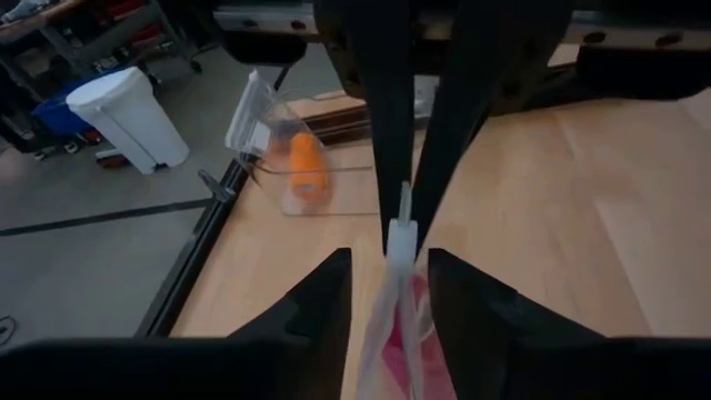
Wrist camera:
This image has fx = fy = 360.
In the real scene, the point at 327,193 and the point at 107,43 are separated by 11 ft, point to point.
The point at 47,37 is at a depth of 8 ft.
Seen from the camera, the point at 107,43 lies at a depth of 9 ft.
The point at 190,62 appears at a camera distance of 12 ft.
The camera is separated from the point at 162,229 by 6 ft.
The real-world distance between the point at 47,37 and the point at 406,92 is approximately 11 ft.
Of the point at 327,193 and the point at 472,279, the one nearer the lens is the point at 472,279.
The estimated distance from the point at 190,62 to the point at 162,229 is 8 ft.
